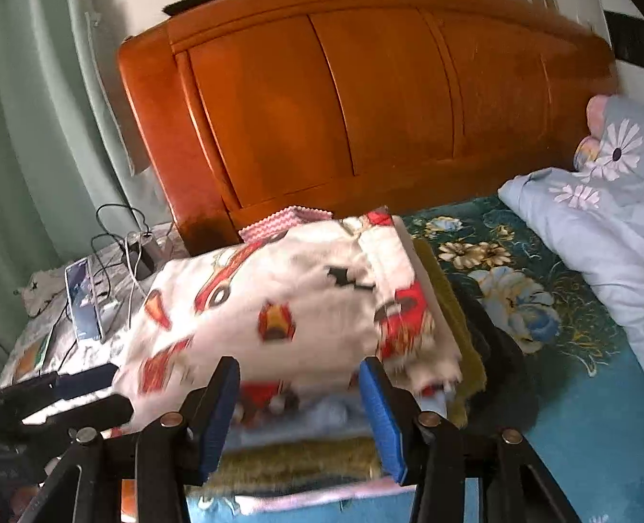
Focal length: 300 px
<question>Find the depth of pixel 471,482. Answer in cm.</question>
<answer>22.2</answer>
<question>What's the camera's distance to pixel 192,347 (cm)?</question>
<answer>17.0</answer>
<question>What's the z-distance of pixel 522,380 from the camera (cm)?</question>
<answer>22.2</answer>
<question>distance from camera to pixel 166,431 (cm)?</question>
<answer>6.0</answer>
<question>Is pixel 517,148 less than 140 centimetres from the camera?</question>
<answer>yes</answer>
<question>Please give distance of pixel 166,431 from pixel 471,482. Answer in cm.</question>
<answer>32.6</answer>
